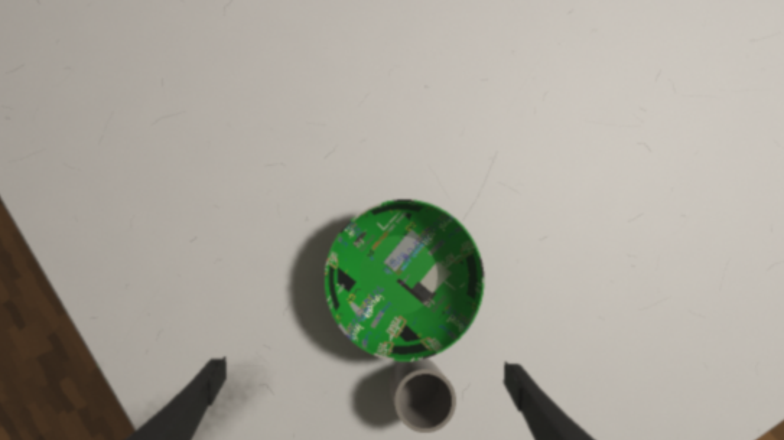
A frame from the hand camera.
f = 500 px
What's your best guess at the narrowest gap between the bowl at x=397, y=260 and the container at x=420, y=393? 0.2 inches
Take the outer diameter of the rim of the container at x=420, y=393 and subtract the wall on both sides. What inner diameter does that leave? 1.1 inches
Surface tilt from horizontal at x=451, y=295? 44 deg
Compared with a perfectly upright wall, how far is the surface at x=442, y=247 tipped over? 48 deg
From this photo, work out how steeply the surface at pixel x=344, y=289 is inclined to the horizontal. 47 deg
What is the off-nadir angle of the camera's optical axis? 7 deg
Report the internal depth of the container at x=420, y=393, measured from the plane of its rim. 1.2 inches
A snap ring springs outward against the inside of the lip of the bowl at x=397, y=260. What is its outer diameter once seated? 3.3 inches
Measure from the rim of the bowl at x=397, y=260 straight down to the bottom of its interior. 1.1 inches
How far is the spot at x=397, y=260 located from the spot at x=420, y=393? 3.1 inches
